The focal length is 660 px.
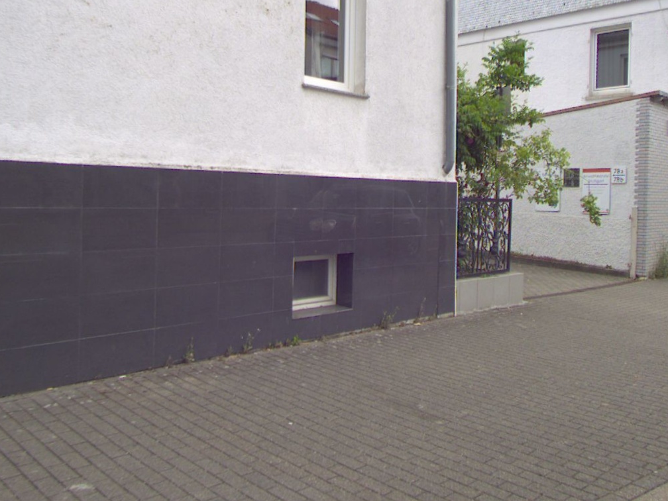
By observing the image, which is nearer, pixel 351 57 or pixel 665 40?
pixel 351 57

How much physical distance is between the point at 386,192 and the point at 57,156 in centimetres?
349

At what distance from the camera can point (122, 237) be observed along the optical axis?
15.8 ft

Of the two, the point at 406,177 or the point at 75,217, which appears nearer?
the point at 75,217

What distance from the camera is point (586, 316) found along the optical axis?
27.3 ft

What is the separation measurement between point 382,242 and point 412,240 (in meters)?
0.52

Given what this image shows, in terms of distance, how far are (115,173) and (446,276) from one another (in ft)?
14.1

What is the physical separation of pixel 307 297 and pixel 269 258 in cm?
91

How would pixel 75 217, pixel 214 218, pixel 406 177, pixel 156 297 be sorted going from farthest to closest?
pixel 406 177 → pixel 214 218 → pixel 156 297 → pixel 75 217

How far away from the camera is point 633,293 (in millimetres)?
10538

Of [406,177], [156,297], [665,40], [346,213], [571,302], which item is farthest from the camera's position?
[665,40]

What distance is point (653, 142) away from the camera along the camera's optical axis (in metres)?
12.6

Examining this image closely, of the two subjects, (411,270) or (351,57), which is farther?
(411,270)

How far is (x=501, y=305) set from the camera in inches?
346

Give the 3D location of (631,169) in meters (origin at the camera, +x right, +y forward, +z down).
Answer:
(5.76, 12.91, -1.52)

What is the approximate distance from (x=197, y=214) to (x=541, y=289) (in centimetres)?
702

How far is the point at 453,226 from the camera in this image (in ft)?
31.3

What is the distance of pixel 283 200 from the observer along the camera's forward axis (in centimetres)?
590

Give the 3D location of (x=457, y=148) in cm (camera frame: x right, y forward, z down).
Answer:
(147, 783, -117)

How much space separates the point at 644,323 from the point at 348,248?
13.1 feet

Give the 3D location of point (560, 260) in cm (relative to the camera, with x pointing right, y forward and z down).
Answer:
(477, 1410, 18)

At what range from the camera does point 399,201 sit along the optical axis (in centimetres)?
709

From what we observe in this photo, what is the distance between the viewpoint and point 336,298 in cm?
689
